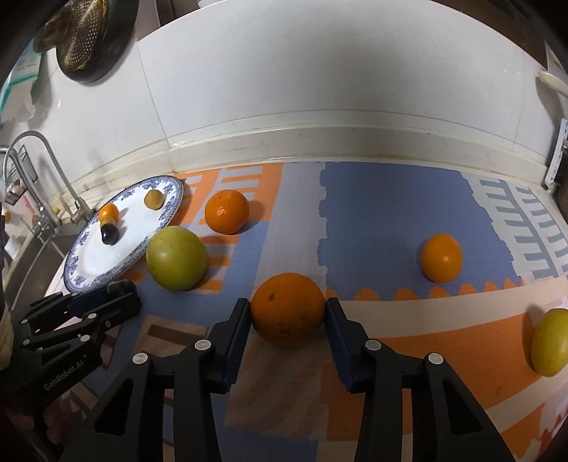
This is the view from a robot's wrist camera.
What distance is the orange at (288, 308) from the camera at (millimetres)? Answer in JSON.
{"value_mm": 100}
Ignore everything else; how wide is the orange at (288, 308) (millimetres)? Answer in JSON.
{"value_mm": 39}
